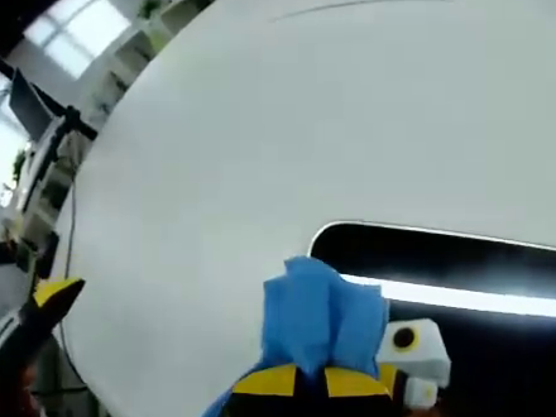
**Question:** The blue cloth at (316, 311) is how far from the white tabletop at (258, 128)? (in centimetres) Answer in JSON.
**Answer:** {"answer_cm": 17.6}

**Question:** What depth would a depth sensor at the camera report for the white tabletop at (258, 128)? (in centimetres) Answer in JSON.
**Answer:** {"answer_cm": 23.5}

**Question:** Depth reading at the blue cloth at (316, 311)? (in centimetres) Answer in JSON.
**Answer:** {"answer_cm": 10.8}

**Question:** Figure out whether pixel (454, 181) or pixel (302, 29) is nearer the camera. Answer in JSON.
**Answer:** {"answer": "pixel (454, 181)"}

**Question:** Which is farther out, pixel (276, 377) or pixel (138, 62)? Answer in JSON.
**Answer:** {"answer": "pixel (138, 62)"}

**Question:** Need the farther of pixel (245, 109) and pixel (290, 115) from the camera. Answer in JSON.
**Answer:** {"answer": "pixel (245, 109)"}

